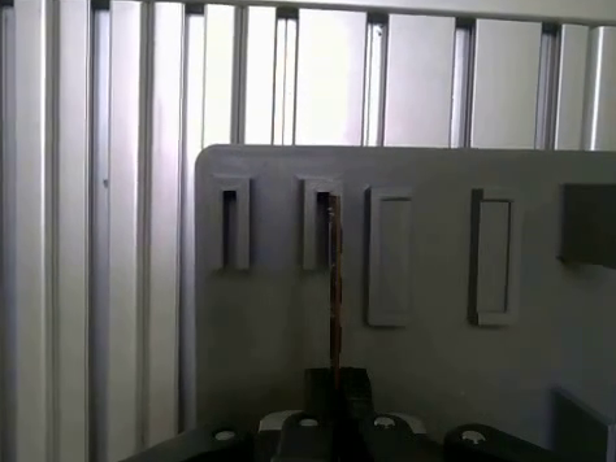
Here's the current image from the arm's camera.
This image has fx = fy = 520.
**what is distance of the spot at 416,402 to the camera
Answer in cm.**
Somewhere near 22.8 cm.

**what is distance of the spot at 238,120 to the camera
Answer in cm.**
Somewhere near 22.1 cm.

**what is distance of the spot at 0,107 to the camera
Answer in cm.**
Somewhere near 21.3 cm.

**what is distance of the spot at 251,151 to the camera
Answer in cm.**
Somewhere near 21.3 cm.

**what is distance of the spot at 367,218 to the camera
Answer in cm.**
Somewhere near 21.7 cm.

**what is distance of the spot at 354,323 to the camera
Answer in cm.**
Somewhere near 22.1 cm.

